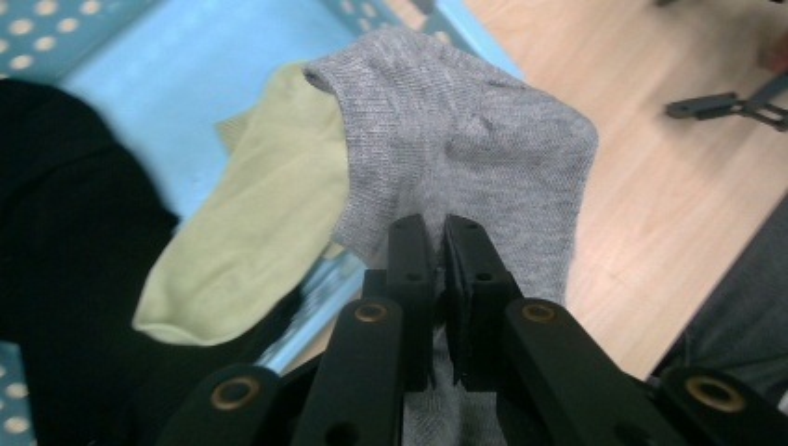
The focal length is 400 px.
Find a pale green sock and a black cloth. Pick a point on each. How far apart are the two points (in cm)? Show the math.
Pale green sock: at (251, 242), depth ≈ 23.7 cm
Black cloth: at (65, 242), depth ≈ 21.4 cm
Offset across the image ≈ 9.2 cm
Depth offset = 23.7 − 21.4 = 2.3 cm
Distance = √(offset across the image² + depth offset²) = √(9.2² + 2.3²) = 9.5 cm
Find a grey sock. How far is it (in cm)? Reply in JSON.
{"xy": [465, 140], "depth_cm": 13.3}
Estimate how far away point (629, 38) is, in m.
0.298
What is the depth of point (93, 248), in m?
0.217
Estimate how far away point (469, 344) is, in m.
0.081
